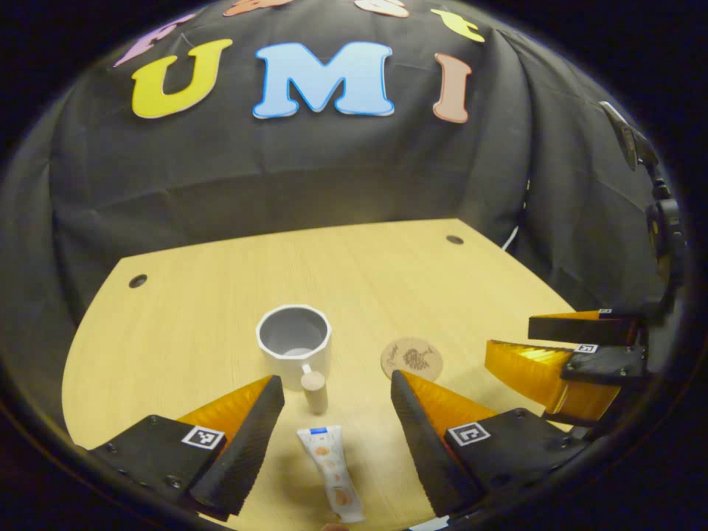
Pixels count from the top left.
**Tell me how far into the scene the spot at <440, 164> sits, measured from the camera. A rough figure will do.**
Approximately 71 centimetres.

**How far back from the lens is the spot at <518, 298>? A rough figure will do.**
46 centimetres, roughly.

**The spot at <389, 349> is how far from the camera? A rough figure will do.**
Approximately 34 centimetres.

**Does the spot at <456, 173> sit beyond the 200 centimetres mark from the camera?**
No

